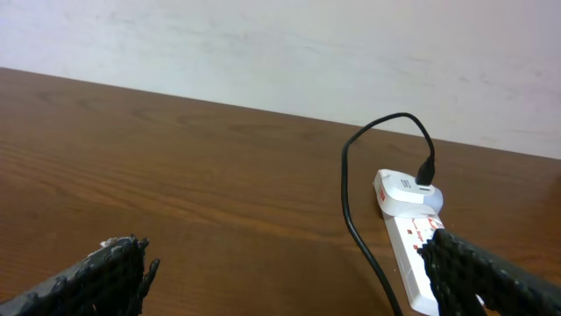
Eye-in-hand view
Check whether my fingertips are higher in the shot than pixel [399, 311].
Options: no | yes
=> yes
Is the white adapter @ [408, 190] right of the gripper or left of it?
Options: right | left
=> right
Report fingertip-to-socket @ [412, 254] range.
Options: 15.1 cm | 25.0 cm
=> 25.0 cm
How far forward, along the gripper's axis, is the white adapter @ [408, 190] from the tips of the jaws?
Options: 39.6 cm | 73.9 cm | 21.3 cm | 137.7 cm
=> 21.3 cm
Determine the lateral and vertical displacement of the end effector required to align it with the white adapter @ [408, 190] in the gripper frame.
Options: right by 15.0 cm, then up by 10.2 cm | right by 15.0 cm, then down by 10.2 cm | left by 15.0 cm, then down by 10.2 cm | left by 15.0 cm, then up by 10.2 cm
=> right by 15.0 cm, then down by 10.2 cm
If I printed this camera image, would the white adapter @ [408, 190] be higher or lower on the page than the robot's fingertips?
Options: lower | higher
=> higher
